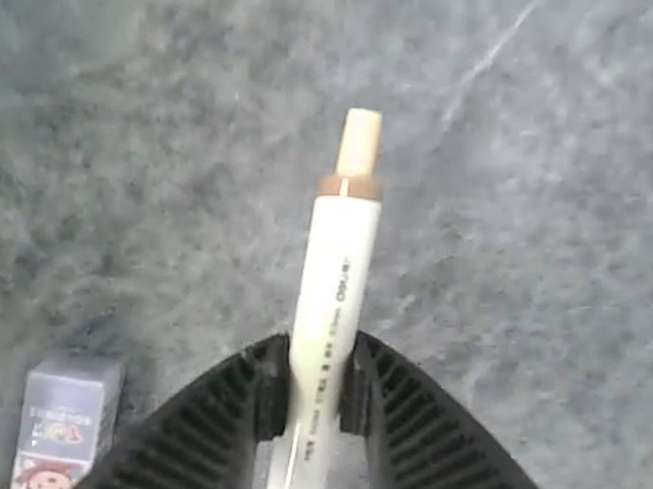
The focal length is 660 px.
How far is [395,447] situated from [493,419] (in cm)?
6.0

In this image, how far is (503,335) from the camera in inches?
5.93

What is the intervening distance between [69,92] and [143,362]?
0.202 feet

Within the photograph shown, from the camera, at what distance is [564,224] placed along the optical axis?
146 mm

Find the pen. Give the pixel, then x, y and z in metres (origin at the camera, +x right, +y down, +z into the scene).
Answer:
(326, 292), at (0.000, 0.009, 0.122)

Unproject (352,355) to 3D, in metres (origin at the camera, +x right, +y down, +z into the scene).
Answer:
(0.005, 0.021, 0.126)

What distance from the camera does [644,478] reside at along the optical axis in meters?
0.15

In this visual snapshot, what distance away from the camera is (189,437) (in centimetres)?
10.1

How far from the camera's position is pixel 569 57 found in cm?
14.1

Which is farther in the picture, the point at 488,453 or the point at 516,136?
the point at 516,136

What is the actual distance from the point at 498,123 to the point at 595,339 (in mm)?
55

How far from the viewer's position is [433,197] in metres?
0.15

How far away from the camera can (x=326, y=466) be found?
5.04 inches

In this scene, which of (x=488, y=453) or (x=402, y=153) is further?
(x=402, y=153)

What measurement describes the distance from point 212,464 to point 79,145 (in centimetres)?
8.1

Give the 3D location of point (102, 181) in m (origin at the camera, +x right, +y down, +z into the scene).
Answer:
(-0.049, -0.014, 0.147)

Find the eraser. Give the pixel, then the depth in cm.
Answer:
(63, 444), 14.4 cm

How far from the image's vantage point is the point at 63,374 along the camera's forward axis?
0.14m
